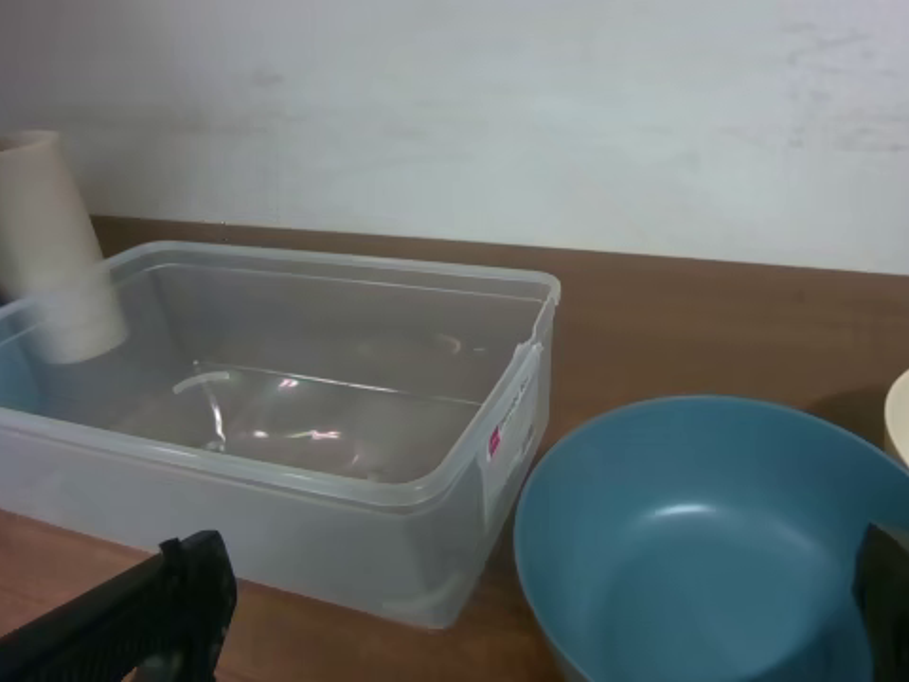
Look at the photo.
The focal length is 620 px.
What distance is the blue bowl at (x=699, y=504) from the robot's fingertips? Approx. 240 mm
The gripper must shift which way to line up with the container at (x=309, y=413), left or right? Left
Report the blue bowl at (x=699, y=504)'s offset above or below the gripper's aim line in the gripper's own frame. Down: 136 mm
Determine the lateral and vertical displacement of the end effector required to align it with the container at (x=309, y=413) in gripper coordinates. Left: 152 mm / down: 150 mm
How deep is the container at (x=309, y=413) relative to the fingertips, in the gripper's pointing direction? Approx. 287 mm
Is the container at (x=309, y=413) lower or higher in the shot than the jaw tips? Higher
